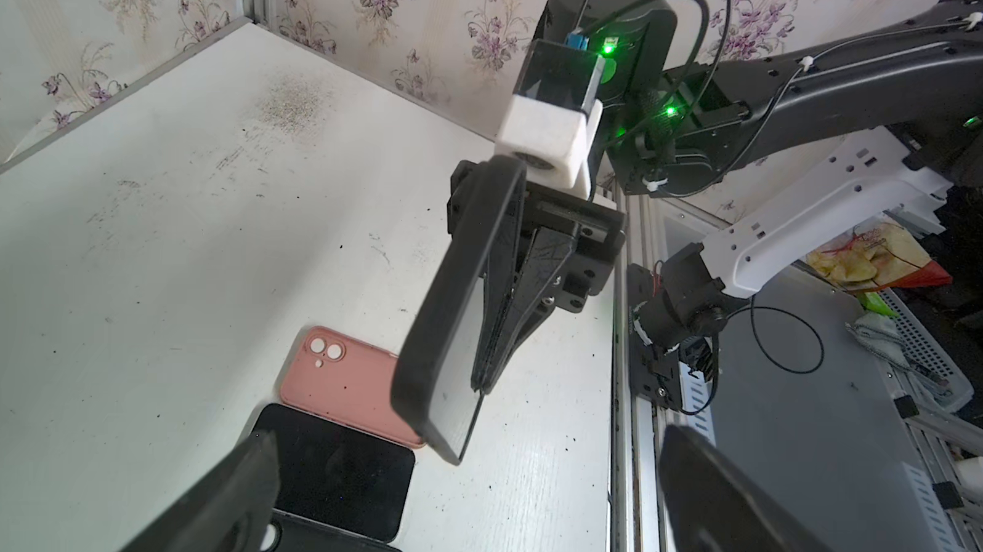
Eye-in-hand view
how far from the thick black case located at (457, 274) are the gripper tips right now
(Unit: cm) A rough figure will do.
4 centimetres, roughly.
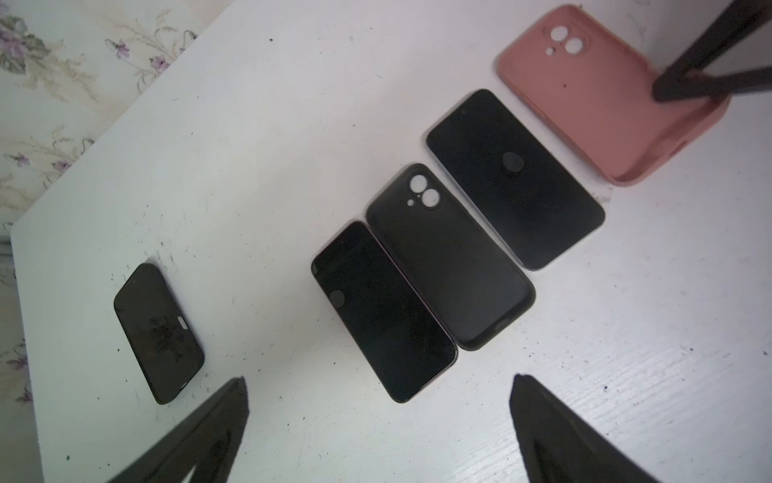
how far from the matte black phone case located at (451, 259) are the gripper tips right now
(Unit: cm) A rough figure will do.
16 centimetres, roughly.
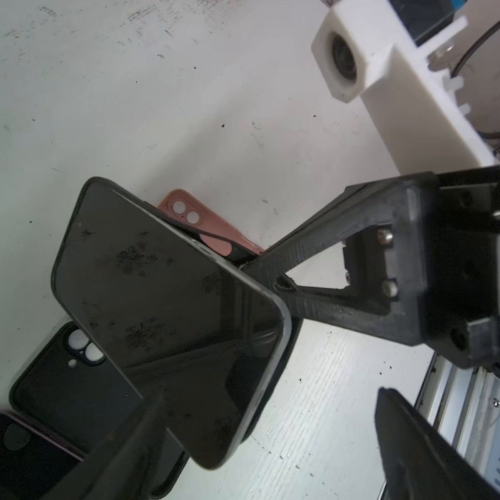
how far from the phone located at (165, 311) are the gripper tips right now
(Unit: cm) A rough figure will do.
6 centimetres, roughly.
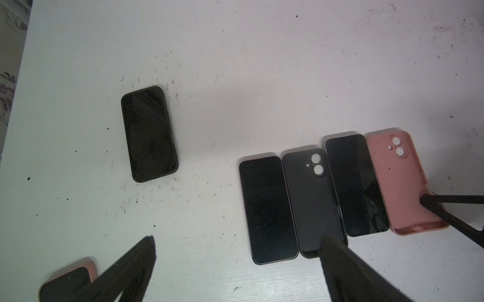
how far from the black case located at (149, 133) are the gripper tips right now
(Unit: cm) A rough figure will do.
26 centimetres, roughly.
